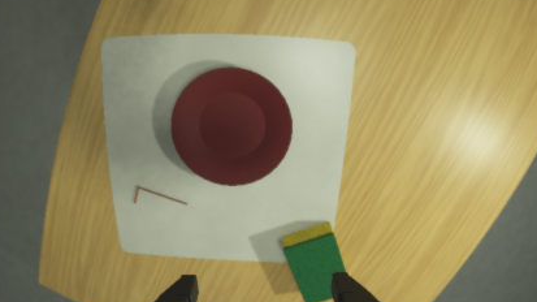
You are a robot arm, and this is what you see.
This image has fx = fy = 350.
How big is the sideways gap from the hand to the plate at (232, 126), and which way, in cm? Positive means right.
-3.8

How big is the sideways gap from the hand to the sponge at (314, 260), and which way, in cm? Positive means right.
7.0

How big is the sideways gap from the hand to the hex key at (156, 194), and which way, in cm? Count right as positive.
-14.8

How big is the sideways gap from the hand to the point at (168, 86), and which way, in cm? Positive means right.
-11.8

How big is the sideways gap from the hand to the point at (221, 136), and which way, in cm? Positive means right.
-5.2

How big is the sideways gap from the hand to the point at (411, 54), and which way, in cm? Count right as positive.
19.1

